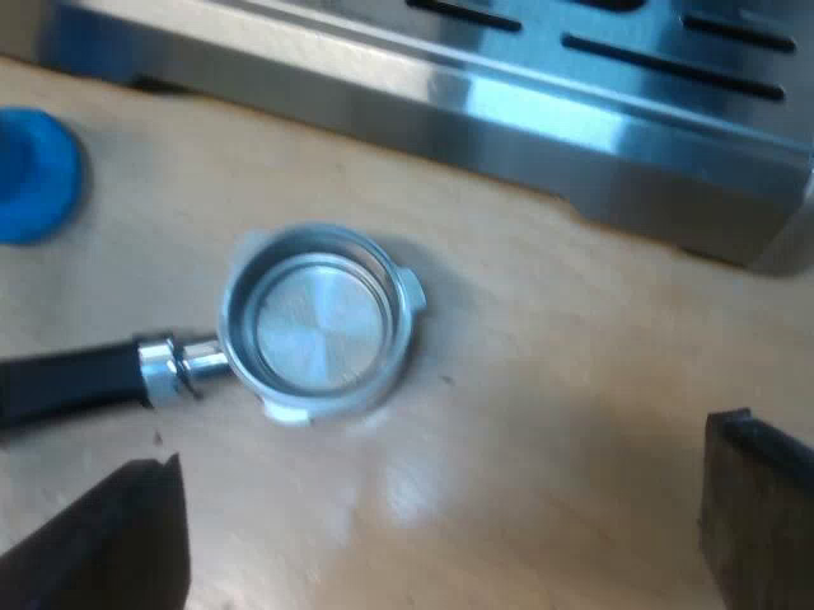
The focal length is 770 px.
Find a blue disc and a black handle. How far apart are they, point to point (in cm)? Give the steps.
Blue disc: pixel (41, 159), depth ≈ 27.0 cm
Black handle: pixel (41, 386), depth ≈ 25.0 cm
Gap in the image plane ≈ 7.7 cm
Depth gap = 27.0 - 25.0 = 2.0 cm
Straight-line distance = sqrt(gap in the image plane^2 + depth gap^2) = sqrt(7.7^2 + 2.0^2) = 8.0 cm
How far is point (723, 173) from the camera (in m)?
0.220
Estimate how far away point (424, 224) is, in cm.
27.6
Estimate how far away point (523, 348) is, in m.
0.266
